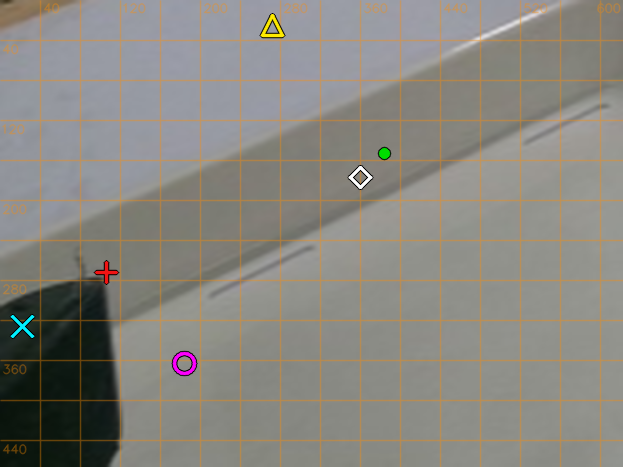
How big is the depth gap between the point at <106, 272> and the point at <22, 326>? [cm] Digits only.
14.0
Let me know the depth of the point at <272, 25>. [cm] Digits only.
34.3
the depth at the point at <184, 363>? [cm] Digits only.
21.3
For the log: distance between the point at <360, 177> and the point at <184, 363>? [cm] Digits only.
8.0
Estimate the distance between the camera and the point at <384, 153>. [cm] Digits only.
23.7
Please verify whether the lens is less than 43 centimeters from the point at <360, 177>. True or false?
True
